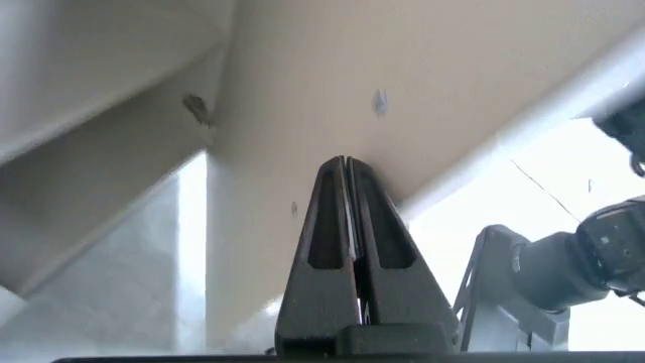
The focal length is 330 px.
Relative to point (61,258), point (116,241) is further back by 164 mm.
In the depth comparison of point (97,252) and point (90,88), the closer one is point (90,88).
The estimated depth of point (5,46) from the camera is 339 mm.
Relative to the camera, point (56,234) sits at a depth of 510 mm.
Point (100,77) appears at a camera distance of 368 mm.
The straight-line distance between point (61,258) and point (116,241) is 165 mm.
